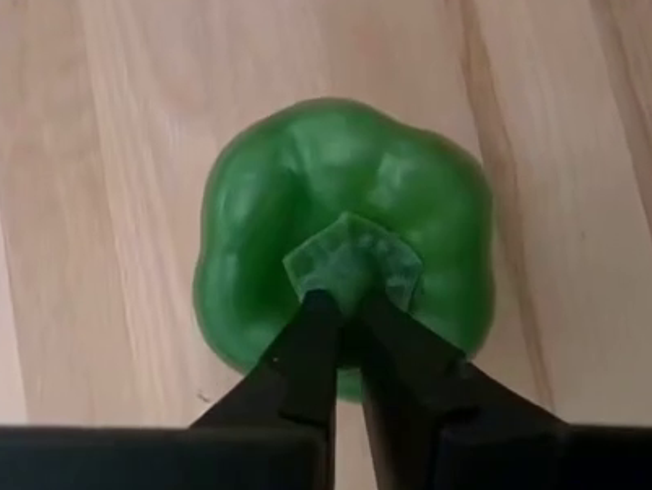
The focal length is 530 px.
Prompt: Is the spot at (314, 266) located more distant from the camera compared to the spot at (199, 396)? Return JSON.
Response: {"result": false}

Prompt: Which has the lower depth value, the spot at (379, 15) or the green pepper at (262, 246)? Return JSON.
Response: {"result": "green pepper at (262, 246)"}

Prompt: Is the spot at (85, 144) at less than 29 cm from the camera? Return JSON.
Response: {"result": true}

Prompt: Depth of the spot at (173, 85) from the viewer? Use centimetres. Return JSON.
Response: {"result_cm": 19.9}

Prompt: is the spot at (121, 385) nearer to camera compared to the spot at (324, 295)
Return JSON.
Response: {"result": false}

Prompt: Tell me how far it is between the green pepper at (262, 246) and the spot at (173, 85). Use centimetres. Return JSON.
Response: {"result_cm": 11.2}

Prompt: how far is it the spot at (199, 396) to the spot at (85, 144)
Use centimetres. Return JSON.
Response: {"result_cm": 10.7}

